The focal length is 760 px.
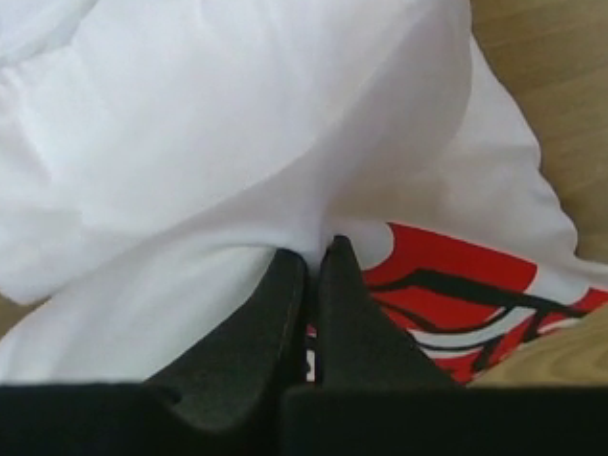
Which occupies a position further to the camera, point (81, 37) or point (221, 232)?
point (81, 37)

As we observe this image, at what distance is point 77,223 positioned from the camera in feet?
1.218

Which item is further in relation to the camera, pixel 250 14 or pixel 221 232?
pixel 250 14

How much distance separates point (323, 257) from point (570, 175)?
200 millimetres

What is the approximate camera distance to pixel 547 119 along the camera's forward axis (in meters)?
0.299

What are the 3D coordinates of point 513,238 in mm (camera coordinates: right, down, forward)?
(77, 4, 276)

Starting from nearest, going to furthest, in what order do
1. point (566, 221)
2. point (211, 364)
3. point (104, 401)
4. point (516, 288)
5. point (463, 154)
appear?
point (104, 401) → point (211, 364) → point (516, 288) → point (463, 154) → point (566, 221)

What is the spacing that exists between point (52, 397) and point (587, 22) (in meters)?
0.288

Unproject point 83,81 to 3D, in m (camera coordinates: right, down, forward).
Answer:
(-0.102, -0.069, 0.352)

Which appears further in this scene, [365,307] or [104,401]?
[365,307]

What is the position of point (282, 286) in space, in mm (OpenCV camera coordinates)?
(-3, 9, 118)

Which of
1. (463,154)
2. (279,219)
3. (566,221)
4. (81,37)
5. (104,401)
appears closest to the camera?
(104,401)

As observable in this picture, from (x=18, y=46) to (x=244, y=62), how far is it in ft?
0.380

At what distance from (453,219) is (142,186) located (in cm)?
15.9

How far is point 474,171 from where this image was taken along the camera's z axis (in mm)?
276

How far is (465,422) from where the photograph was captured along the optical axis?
3.4 centimetres

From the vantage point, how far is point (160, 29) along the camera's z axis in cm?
33.3

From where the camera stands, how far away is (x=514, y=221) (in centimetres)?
27.9

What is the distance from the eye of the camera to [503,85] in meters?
0.299

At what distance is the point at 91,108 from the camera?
0.355 m

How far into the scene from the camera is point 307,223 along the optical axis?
0.138m

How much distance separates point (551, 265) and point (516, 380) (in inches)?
3.33

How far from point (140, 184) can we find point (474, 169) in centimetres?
16.1
